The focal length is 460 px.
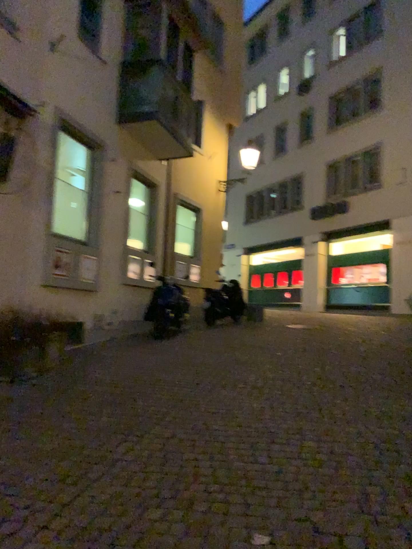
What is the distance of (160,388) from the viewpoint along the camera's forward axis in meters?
4.86

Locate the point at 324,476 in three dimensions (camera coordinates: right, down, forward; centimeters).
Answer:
(71, 125, 274)

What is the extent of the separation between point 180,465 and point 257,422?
3.29ft

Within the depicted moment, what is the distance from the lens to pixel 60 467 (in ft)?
9.49

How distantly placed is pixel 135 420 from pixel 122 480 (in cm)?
109

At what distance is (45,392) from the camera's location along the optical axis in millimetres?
4449

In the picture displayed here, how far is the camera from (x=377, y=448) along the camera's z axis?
3.16 metres

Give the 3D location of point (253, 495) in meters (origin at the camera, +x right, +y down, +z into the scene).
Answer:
(0.27, 1.25, 2.52)

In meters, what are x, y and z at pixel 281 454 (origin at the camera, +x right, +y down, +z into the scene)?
(0.51, 1.25, 3.07)

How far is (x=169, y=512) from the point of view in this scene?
235 cm

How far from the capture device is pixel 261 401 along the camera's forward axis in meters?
4.36

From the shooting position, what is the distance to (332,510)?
2354 millimetres

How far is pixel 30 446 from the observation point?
319cm

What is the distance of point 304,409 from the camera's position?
4.05 m
